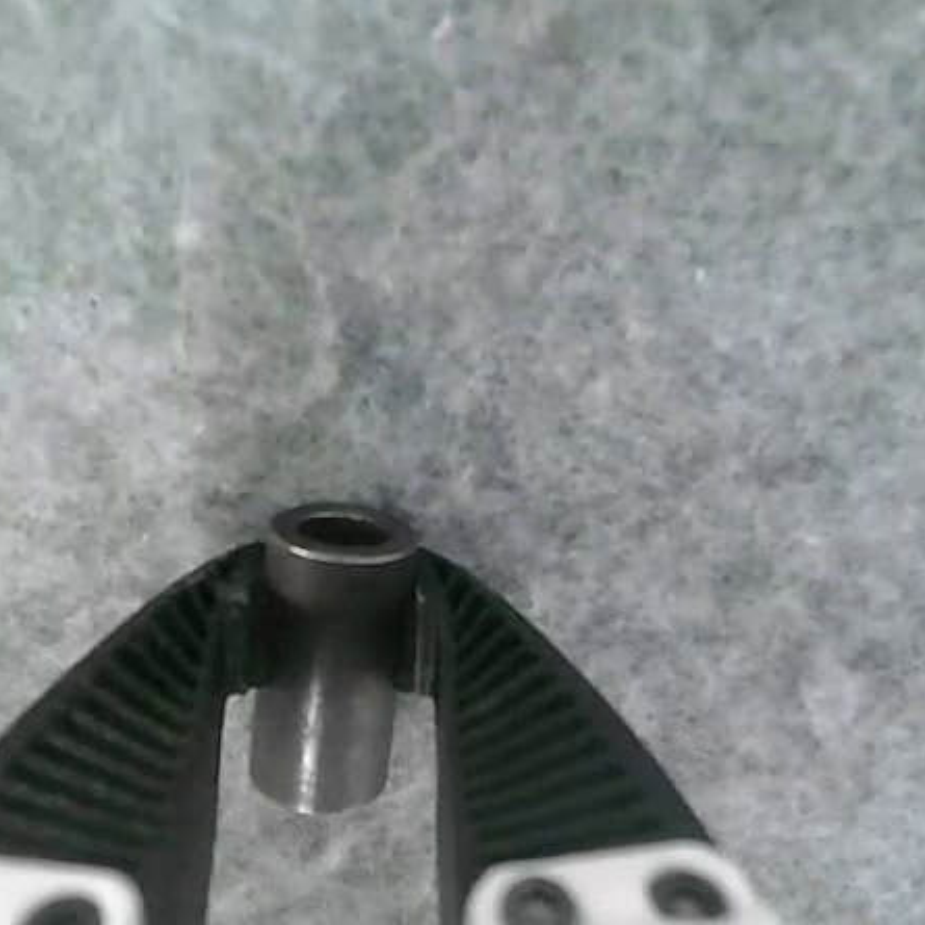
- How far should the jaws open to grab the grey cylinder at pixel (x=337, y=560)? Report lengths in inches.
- 0.6 inches.
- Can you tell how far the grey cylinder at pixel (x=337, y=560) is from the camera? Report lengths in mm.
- 106 millimetres.
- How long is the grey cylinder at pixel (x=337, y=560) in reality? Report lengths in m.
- 0.037 metres.
